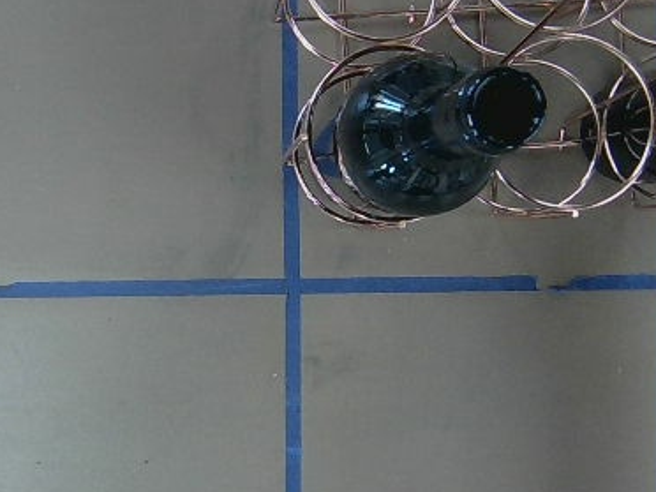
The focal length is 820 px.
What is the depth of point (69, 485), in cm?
51.4
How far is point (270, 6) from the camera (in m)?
0.510
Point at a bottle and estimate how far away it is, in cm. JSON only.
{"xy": [424, 127], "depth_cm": 31.5}
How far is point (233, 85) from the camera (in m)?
0.511
